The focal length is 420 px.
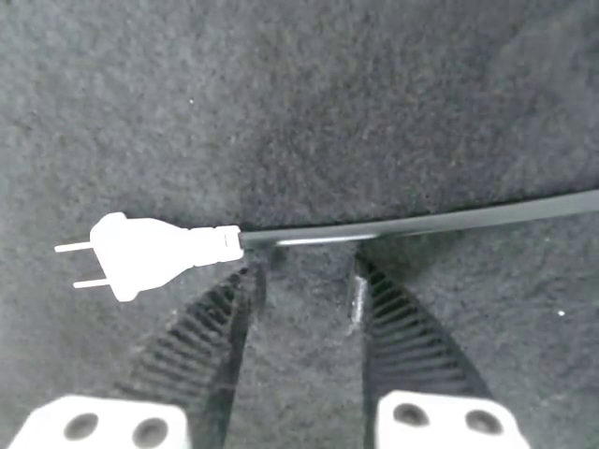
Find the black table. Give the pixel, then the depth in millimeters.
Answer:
(374,94), 117 millimeters

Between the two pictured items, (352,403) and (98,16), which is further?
(352,403)

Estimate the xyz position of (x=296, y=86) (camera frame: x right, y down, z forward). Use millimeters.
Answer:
(-3, -39, 119)

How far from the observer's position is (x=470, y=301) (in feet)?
0.455

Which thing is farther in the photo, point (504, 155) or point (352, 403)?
point (352, 403)

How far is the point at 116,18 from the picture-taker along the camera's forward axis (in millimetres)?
119

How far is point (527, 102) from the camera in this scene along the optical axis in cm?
11.2

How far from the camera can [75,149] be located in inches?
5.40

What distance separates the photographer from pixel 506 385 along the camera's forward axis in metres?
0.151

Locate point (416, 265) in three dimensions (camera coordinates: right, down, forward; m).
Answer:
(0.035, 0.013, 0.136)

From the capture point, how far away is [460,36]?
10.8 cm

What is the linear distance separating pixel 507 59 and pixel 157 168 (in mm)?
106

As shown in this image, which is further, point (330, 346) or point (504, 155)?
point (330, 346)

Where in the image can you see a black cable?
[421,224]

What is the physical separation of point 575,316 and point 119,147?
154mm

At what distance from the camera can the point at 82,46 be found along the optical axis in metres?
0.123

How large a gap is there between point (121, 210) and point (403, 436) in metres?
0.115

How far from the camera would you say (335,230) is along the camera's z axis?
13.5cm

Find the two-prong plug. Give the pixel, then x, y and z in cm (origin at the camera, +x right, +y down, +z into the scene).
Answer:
(140, 254), at (-5.7, 1.0, 14.6)

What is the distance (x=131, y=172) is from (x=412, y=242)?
93 millimetres
